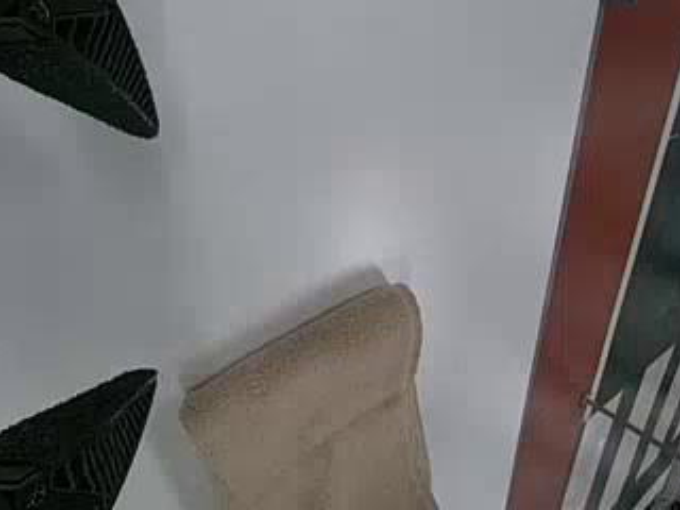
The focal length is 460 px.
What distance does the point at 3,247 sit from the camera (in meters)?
0.193

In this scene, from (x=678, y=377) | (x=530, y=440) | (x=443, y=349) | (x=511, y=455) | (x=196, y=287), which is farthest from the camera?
(x=678, y=377)

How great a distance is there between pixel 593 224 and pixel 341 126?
2437 mm

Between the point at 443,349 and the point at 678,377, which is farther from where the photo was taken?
the point at 678,377

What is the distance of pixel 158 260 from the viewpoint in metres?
0.235

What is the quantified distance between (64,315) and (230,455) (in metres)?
0.128

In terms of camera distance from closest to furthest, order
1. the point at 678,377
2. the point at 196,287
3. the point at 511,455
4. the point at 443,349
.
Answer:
the point at 196,287, the point at 443,349, the point at 511,455, the point at 678,377

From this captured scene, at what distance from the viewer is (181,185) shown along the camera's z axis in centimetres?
22.9

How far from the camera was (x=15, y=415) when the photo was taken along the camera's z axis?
22.1cm

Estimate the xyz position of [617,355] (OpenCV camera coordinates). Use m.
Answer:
(1.973, 0.718, 3.251)

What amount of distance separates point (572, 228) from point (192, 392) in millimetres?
2305

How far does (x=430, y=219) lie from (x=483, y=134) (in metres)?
0.075

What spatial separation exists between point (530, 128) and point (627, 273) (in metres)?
2.960

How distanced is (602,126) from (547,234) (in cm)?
194.9

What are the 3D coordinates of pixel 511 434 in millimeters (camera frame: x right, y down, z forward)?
(213, 223, 570)

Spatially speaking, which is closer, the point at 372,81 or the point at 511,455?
the point at 372,81

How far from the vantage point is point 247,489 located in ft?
0.971

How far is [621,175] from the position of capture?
91.38 inches

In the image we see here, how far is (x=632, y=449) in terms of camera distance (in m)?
4.375

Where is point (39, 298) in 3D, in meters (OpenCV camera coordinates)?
(-0.137, 0.020, 0.209)

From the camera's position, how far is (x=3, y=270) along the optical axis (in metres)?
0.196

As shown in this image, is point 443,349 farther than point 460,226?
Yes

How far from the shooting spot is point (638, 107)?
2.175 metres
